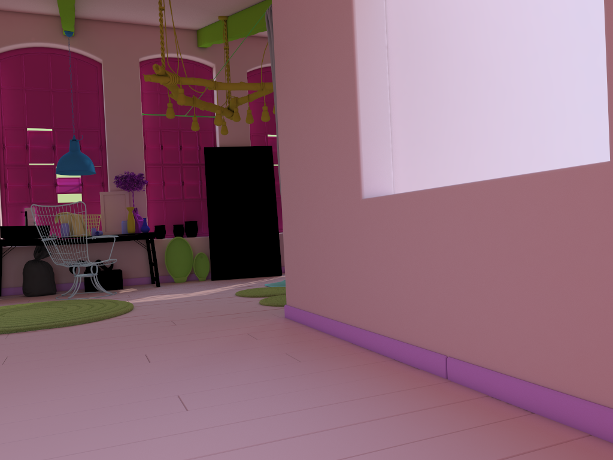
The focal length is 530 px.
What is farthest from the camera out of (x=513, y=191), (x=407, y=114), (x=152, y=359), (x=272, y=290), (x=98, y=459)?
(x=272, y=290)

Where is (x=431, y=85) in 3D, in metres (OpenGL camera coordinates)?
(0.84, 1.01, -3.57)

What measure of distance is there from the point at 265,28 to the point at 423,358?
4.41 metres

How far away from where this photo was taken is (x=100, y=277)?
25.2 feet

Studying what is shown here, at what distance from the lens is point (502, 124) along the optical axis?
12.5 ft

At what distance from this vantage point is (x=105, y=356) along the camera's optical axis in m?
3.43

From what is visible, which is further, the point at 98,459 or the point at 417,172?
the point at 417,172

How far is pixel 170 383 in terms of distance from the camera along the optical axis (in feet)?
8.95

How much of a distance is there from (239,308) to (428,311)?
9.59 feet

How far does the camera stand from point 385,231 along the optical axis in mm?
3033

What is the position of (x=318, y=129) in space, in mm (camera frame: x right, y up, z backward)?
(88, 760, -3793)

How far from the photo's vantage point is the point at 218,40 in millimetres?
7548

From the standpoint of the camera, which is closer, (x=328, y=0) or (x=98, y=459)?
(x=98, y=459)

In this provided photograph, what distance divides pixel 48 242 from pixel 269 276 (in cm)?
331

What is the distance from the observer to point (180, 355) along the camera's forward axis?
3.33m

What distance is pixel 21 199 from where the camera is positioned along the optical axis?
7972 millimetres

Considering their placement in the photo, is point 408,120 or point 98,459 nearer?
point 98,459

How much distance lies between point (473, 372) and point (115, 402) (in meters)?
1.64

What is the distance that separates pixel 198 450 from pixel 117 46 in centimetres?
788

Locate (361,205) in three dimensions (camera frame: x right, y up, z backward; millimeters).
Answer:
(341, 191, -3268)

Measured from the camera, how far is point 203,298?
20.3 feet

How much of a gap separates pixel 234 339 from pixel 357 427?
1872 mm

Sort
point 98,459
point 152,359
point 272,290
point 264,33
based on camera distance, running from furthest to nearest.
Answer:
1. point 264,33
2. point 272,290
3. point 152,359
4. point 98,459
